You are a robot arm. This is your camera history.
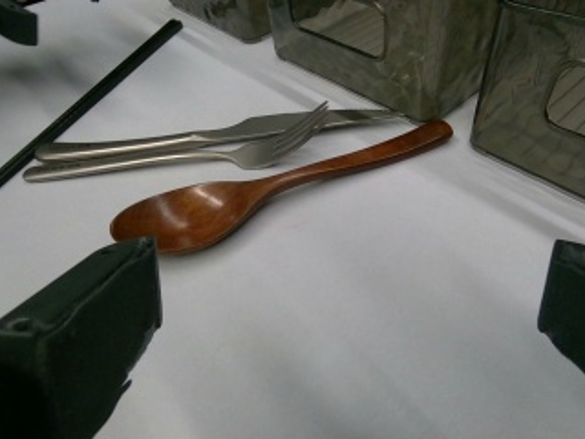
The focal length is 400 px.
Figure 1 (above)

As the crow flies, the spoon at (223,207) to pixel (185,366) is 7.5 cm.
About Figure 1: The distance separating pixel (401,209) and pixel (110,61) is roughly 29.3 cm.
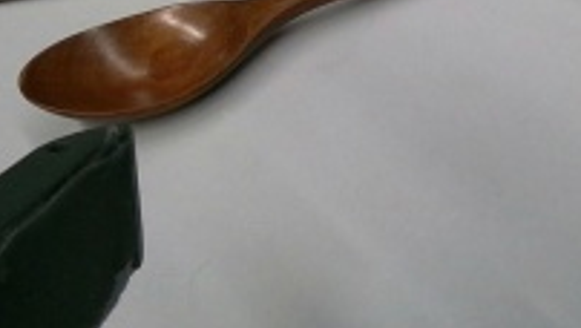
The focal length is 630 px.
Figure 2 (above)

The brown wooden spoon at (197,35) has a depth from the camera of 18.8 cm.
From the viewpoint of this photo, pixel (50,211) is 6.8 cm away.
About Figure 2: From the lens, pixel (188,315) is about 15.0 cm away.
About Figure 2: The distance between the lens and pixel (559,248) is 13.4 cm.
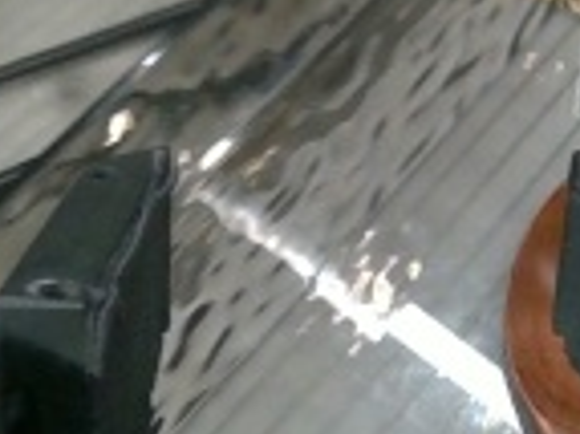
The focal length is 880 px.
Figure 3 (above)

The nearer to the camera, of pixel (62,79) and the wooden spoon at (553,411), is the wooden spoon at (553,411).
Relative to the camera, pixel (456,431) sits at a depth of 21.0 cm.
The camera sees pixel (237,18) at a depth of 19.3 cm.
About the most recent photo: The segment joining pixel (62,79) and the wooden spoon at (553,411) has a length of 17.9 cm.
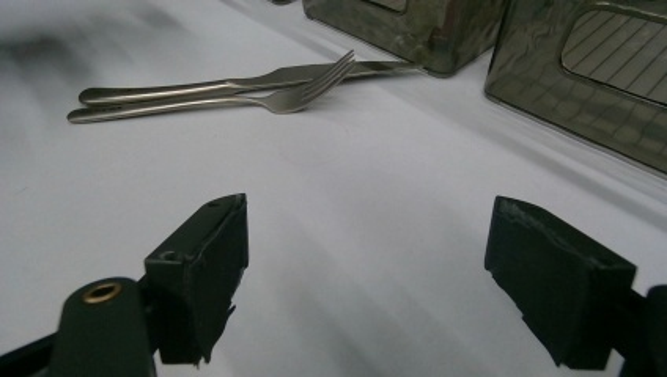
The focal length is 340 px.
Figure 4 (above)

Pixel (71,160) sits 20.1 cm from the camera.
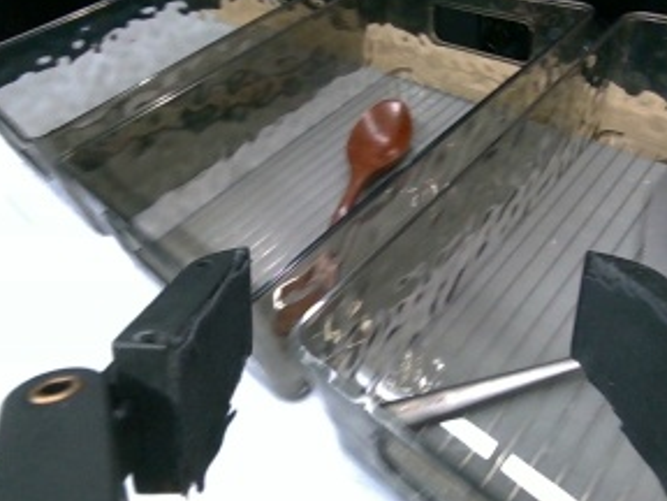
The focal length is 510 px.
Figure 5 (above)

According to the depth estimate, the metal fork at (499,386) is 20.9 cm from the camera.
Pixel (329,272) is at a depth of 19.6 cm.
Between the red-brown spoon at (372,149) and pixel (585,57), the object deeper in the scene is the red-brown spoon at (372,149).
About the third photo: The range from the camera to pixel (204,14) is 18.7 cm.
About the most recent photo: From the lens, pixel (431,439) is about 20.4 cm away.
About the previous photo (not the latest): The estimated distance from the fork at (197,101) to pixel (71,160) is 8.0 cm.
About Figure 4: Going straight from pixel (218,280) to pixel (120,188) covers 14.1 cm.
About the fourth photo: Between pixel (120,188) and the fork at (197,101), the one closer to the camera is pixel (120,188).
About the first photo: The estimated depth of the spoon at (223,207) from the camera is 19.5 cm.
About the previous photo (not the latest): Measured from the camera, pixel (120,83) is 25.0 cm away.
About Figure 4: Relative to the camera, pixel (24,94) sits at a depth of 25.2 cm.
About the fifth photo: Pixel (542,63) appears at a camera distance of 24.3 cm.
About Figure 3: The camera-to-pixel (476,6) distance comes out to 22.4 cm.
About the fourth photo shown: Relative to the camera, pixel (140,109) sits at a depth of 21.9 cm.
